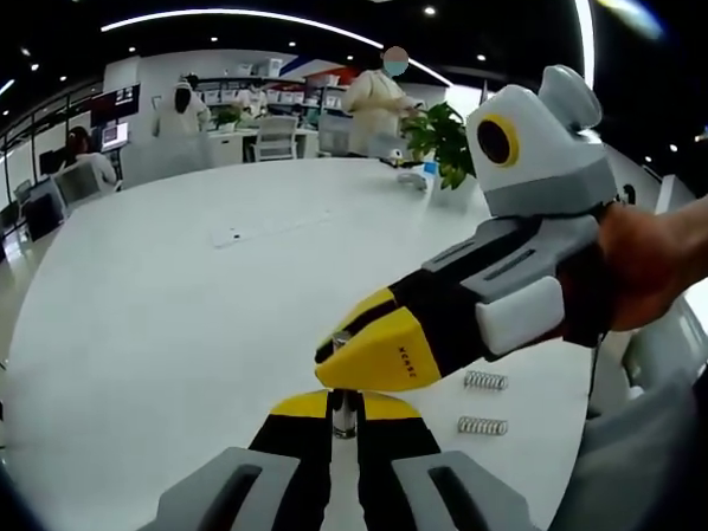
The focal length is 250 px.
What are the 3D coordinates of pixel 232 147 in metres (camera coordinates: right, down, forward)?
(-1.298, -1.296, 2.265)

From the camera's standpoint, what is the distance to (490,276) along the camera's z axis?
83mm

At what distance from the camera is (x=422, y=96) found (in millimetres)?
5139

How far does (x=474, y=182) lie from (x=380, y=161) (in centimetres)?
70.6

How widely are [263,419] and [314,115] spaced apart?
179.95 inches

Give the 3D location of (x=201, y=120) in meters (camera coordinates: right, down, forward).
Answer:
(-1.410, -1.391, 1.738)

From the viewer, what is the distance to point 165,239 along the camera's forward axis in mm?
363

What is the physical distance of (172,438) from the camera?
126mm

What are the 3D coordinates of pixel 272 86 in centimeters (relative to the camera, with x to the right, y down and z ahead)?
(-167.2, -380.0, 409.7)

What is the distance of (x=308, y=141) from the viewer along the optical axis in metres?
2.758

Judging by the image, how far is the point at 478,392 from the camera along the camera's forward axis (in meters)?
0.216

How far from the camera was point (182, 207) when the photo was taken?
0.481m

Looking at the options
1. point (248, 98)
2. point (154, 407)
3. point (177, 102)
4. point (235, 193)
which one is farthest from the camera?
point (248, 98)

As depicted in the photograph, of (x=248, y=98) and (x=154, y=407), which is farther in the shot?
(x=248, y=98)

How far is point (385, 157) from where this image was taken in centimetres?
131.9

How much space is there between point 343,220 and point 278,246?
6.72 inches

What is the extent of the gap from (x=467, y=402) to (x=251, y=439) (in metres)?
0.203

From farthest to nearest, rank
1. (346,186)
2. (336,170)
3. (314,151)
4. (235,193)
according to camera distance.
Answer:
(314,151) > (336,170) > (346,186) > (235,193)

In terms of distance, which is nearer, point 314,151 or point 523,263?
point 523,263

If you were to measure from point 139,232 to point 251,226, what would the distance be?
257 millimetres

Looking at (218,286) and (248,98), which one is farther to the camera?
(248,98)

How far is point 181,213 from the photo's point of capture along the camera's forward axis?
0.455 m

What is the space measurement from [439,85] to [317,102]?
3253 millimetres
